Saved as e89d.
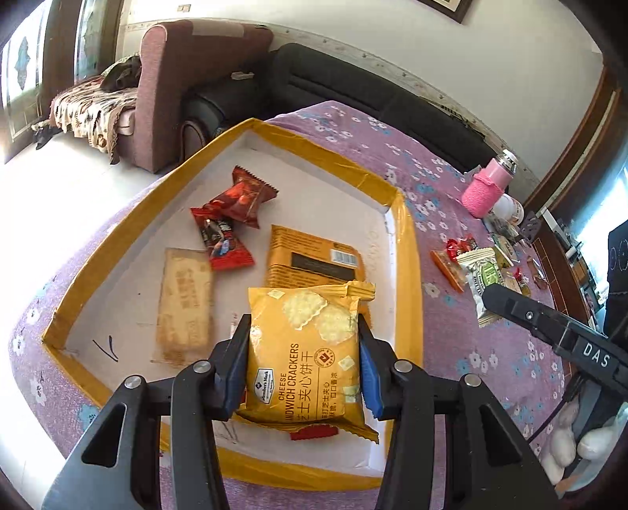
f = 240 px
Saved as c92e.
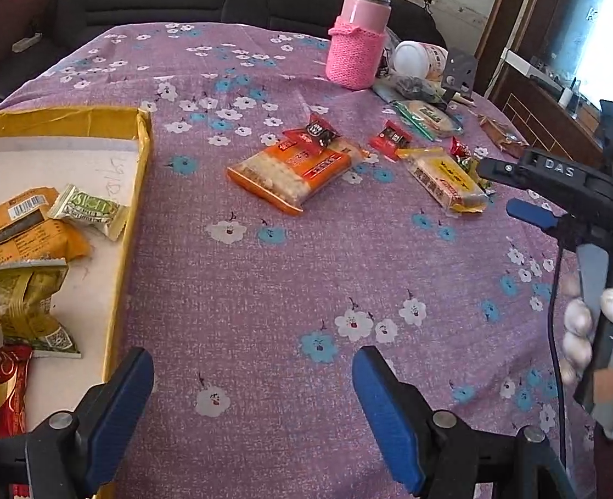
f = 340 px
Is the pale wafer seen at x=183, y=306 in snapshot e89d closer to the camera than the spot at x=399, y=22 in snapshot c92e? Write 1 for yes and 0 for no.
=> 1
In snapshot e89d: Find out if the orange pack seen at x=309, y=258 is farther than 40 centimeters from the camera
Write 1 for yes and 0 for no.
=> 0
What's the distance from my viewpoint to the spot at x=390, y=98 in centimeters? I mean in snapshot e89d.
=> 122.1 centimeters
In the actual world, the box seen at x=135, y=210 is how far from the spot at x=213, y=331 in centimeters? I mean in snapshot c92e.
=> 8.4 centimeters
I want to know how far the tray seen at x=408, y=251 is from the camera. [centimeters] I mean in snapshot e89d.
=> 24.3 centimeters
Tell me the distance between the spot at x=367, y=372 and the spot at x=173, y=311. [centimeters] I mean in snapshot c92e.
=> 13.4 centimeters
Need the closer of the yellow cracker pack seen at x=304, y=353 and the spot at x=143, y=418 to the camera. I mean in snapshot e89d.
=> the spot at x=143, y=418
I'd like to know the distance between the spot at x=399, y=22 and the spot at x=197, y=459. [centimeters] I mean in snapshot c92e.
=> 168.7 centimeters
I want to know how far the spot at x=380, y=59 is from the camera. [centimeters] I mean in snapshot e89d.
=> 121.4 centimeters
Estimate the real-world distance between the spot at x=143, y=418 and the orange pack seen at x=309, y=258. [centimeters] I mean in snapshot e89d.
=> 16.4 centimeters
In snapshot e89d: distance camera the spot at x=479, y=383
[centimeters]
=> 6.3 centimeters
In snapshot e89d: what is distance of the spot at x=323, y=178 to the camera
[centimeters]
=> 30.7 centimeters
